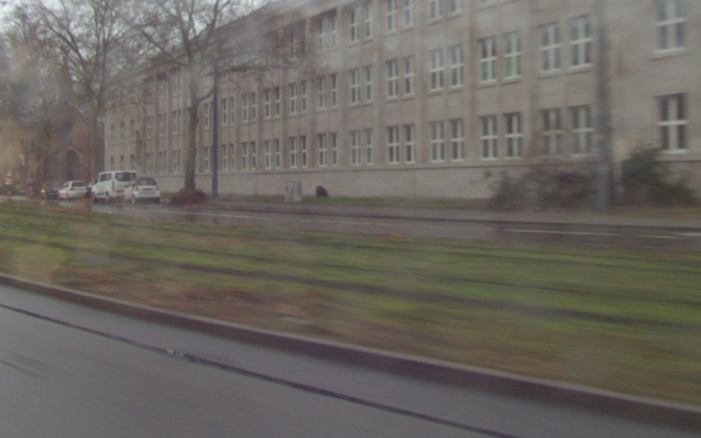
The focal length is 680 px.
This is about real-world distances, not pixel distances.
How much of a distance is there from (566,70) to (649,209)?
8540 mm

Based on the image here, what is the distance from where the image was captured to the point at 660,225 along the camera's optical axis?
18.2 metres

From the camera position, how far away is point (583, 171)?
923 inches

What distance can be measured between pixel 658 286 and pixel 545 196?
16.8 metres

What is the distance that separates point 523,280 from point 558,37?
24.5 m

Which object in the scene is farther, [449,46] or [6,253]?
[449,46]

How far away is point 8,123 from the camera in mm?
64876

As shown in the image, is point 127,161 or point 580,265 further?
point 127,161

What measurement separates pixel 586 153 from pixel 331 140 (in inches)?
674

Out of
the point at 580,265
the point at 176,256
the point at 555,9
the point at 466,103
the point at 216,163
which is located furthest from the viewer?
the point at 216,163

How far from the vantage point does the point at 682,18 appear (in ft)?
80.5

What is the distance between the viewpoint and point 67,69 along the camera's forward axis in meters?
41.8

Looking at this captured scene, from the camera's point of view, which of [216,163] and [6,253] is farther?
[216,163]

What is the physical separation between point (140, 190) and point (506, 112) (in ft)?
69.0

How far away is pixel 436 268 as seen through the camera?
33.2ft

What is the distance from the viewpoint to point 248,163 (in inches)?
1951

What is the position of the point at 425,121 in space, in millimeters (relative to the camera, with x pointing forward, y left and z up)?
(34752, -3701, 4796)

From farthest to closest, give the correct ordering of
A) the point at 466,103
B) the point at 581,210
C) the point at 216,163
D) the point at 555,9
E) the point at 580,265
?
1. the point at 216,163
2. the point at 466,103
3. the point at 555,9
4. the point at 581,210
5. the point at 580,265

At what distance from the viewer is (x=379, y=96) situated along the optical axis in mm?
37273

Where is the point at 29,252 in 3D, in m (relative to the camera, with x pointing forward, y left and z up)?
(12.11, 5.88, -0.61)

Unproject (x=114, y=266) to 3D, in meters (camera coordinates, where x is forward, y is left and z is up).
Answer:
(9.85, 3.47, -0.69)

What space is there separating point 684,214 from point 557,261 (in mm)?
11681

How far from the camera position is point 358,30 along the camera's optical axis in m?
38.6
